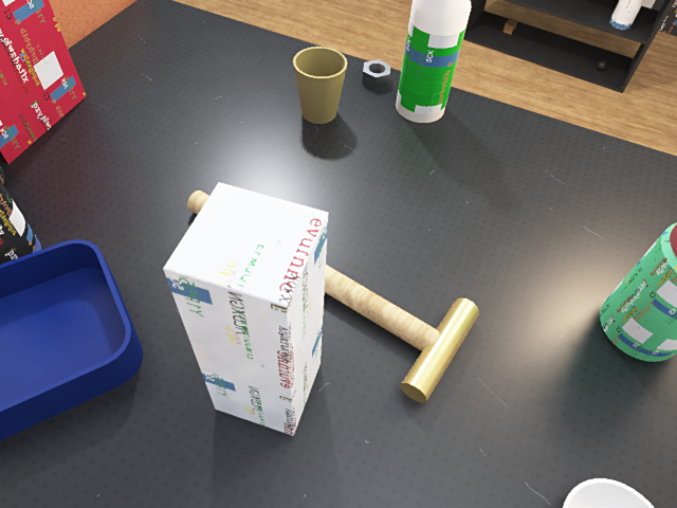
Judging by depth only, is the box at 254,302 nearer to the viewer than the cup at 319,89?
yes
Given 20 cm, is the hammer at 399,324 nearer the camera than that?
no
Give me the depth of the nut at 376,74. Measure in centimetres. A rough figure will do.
75 cm
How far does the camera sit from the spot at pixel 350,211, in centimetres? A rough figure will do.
62 cm
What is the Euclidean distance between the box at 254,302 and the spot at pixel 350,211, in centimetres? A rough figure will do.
34 cm
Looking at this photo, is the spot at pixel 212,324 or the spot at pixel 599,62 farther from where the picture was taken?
the spot at pixel 599,62
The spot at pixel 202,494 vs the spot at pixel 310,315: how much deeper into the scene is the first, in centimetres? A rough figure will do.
6 cm
